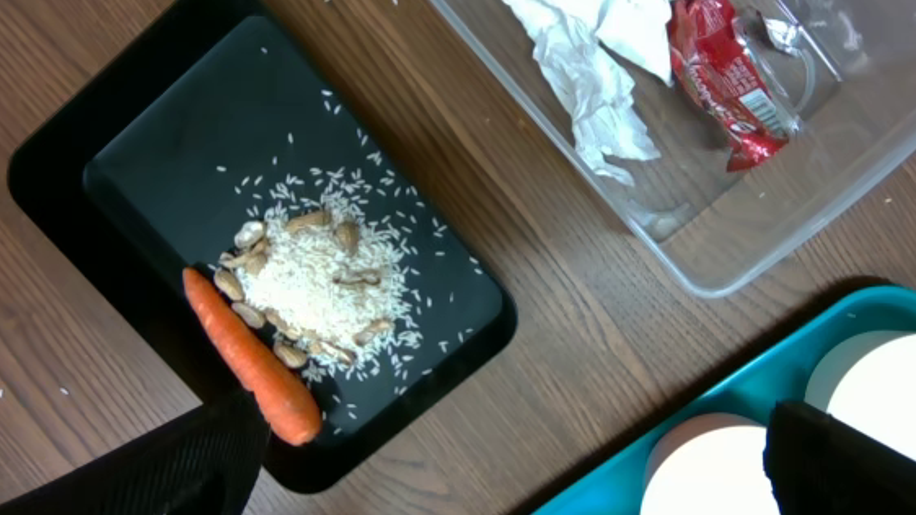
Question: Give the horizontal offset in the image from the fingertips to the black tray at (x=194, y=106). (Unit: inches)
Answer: 8.0 in to the left.

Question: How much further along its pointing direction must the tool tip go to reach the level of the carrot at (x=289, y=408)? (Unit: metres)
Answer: 0.174 m.

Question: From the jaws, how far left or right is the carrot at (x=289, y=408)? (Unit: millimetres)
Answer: 141 mm to the left.

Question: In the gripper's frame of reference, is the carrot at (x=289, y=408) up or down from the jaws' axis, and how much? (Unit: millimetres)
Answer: 169 mm down.

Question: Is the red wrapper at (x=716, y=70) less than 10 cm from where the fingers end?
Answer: No.

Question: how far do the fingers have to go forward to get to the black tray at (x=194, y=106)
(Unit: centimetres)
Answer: 26.0 cm.

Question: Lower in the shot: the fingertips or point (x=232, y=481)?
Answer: Point (x=232, y=481).

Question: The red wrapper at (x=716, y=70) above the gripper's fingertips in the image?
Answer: Yes.

